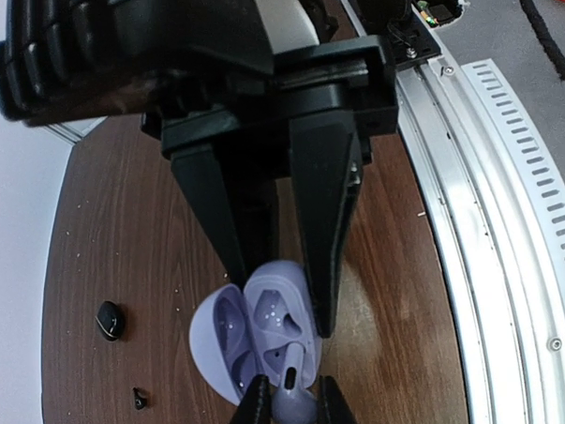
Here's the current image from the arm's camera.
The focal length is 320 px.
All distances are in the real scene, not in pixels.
As the crow flies, the spot at <353, 276> to the spot at <165, 163> is 32 centimeters.
Of the spot at <527, 68> and the spot at <165, 163>, the more distant from the viewpoint is the spot at <165, 163>.
Looking at the spot at <411, 150> and the spot at <316, 180>, the camera sits closer to the spot at <316, 180>.
Along the camera's viewing axis, the spot at <498, 228> is 21 centimeters out.
Between the spot at <447, 362> and the spot at <316, 180>, the distance is 20 centimeters.
Of the spot at <447, 362> and the spot at <353, 276>, the one in front from the camera's view is the spot at <447, 362>.
The 3D distance between the spot at <498, 228> and the spot at <411, 150> comes to 11 centimeters.
